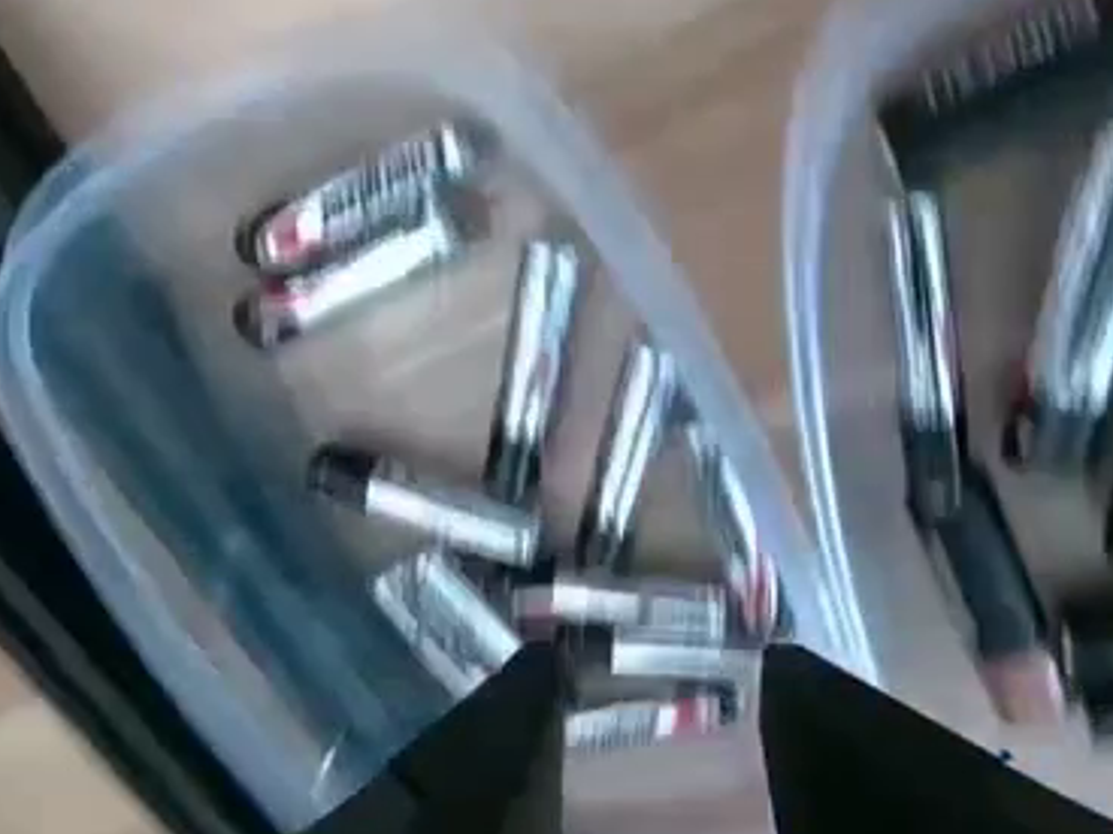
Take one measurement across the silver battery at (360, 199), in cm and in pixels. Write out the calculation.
True size ≈ 1.1 cm
Edge pixels: (345, 170), (380, 237)
Apparent size = sqrt((380 - 345)^2 + (237 - 170)^2) = 76 px
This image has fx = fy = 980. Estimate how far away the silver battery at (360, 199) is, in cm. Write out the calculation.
Depth = focal length * true size / apparent size = 980 * 1.1 / 76 = 14.2 cm
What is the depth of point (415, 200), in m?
0.147
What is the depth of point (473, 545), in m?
0.171
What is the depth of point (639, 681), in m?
0.179
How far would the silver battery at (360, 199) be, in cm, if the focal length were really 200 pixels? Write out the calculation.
Depth = focal length * true size / apparent size = 200 * 1.1 / 76 = 2.9 cm
